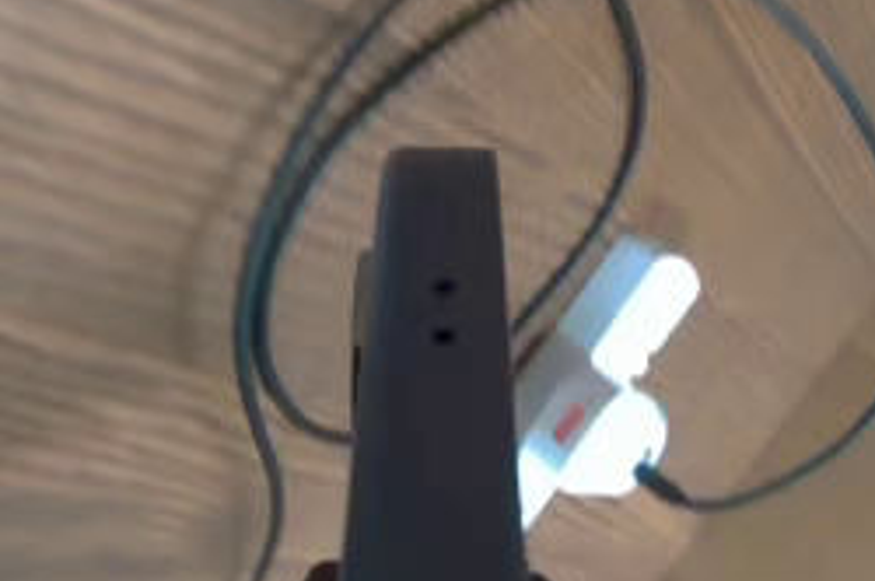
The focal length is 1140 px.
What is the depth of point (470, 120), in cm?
38.6
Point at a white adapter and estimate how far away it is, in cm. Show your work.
Position in the image: (589, 418)
Endpoints: (573, 490), (628, 240)
Size in pixels = √((628 - 573)² + (490 - 240)²) = 256 px
Physical size ≈ 11.0 cm
Distance = focal length × physical size / size in pixels = 1140 × 11.0 / 256 = 49.0 cm
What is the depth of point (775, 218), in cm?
61.8
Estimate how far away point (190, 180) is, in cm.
31.3
